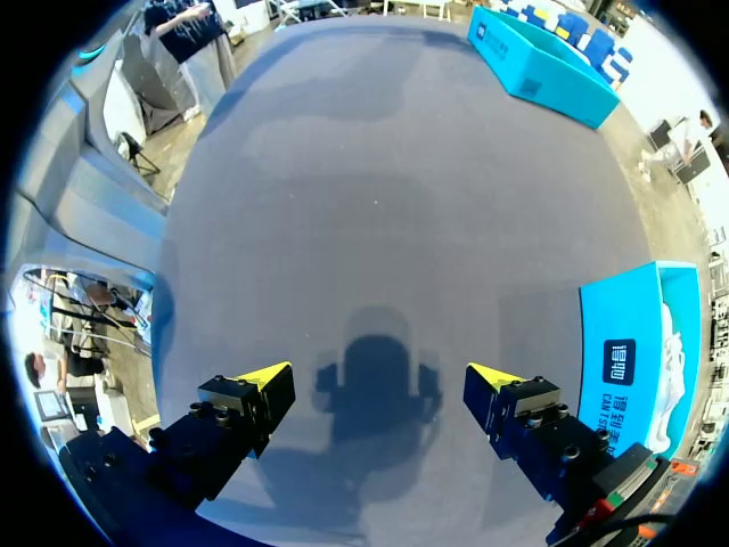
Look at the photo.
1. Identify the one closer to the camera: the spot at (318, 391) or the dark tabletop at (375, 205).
the spot at (318, 391)
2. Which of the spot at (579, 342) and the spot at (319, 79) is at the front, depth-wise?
the spot at (579, 342)
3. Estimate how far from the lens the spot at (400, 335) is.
0.245 metres
